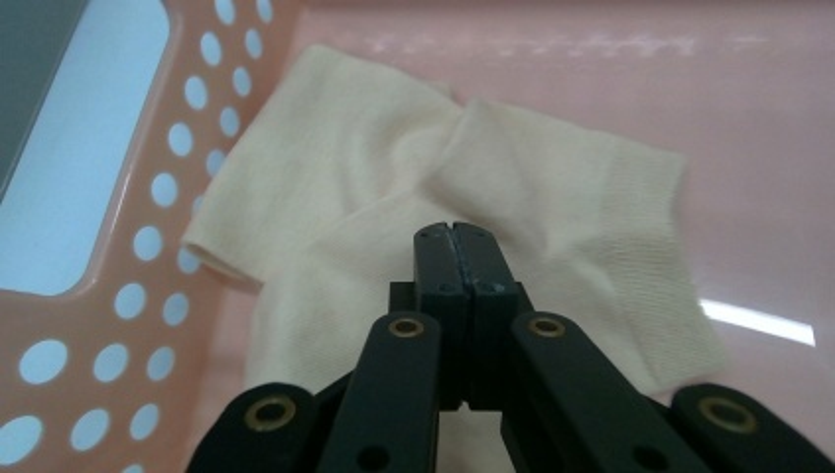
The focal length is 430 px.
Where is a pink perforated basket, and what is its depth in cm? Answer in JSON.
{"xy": [700, 77], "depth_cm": 13.5}
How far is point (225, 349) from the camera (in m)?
0.134
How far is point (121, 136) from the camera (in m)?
0.172
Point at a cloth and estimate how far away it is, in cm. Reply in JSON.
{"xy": [566, 188], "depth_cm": 12.7}
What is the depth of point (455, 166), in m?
0.097
